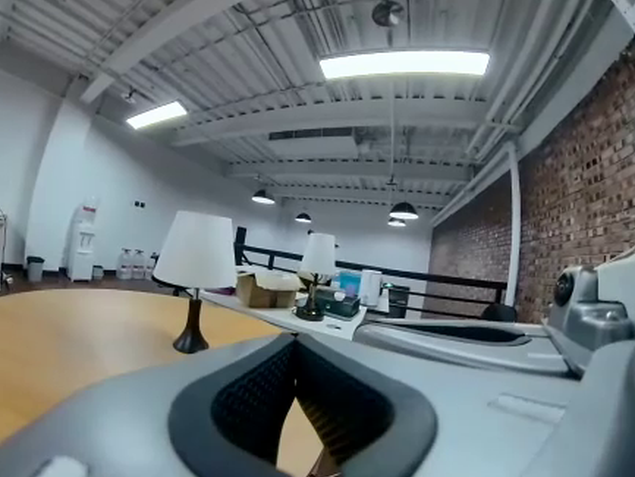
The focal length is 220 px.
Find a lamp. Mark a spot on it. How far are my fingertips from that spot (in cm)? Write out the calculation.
Where the fingertips would meet: at (305, 325), depth ~ 11.0 cm
Lamp: at (197, 256), depth ~ 47.9 cm
Ahead = object depth - fingertip depth = 47.9 - 11.0 = 36.9 cm
Right of the fingertips ~ -21.9 cm
Down from the fingertips ~ 2.0 cm
Total distance = sqrt(ahead**2 + right**2 + down**2) = sqrt(36.9**2 + (-21.9)**2 + 2.0**2) = 43.0 cm
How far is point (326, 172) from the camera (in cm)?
451.1
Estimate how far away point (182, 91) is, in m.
2.766
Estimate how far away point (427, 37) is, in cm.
140.7
